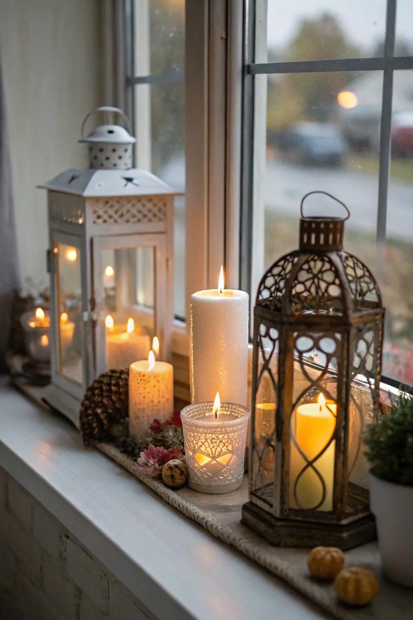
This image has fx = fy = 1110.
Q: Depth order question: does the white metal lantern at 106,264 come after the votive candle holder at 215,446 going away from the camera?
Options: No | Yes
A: Yes
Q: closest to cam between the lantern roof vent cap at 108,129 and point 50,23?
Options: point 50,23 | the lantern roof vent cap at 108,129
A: the lantern roof vent cap at 108,129
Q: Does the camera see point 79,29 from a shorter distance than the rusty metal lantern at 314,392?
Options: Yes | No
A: No
